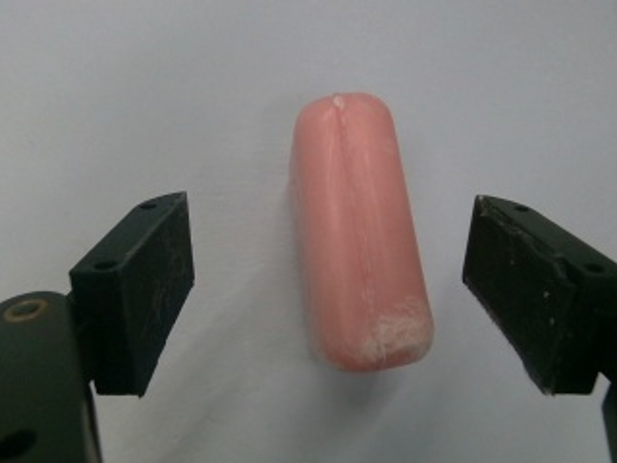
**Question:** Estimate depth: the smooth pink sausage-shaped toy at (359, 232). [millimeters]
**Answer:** Around 110 mm.

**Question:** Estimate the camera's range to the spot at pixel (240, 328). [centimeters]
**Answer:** Estimated at 15.3 cm.

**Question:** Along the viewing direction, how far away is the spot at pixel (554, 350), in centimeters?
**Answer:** It's roughly 7.7 cm from the lens.

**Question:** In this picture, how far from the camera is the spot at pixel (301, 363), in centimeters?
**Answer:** That's 15.1 cm.

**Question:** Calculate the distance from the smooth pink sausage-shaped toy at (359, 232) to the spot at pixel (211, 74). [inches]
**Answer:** Roughly 4.4 in.

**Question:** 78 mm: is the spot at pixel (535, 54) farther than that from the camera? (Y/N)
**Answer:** Y

